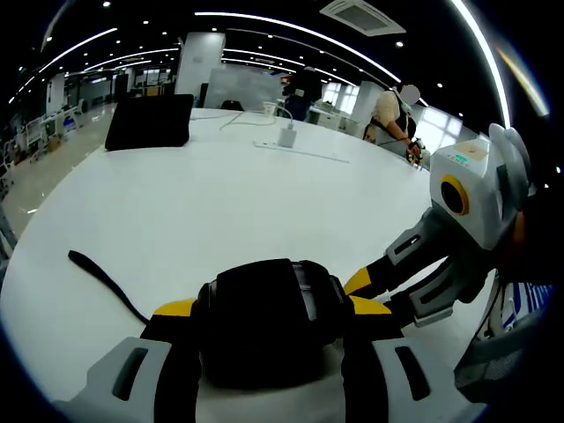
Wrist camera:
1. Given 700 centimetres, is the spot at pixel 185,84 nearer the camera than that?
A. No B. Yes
B.
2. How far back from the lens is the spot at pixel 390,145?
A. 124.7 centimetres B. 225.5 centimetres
A.
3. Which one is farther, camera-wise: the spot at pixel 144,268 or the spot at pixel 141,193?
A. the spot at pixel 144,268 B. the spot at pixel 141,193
B.
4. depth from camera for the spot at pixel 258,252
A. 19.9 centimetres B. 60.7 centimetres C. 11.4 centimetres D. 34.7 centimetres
A.
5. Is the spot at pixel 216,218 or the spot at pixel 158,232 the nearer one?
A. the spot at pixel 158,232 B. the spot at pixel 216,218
A.
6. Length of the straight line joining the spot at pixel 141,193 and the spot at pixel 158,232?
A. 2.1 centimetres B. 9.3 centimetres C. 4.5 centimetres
B.
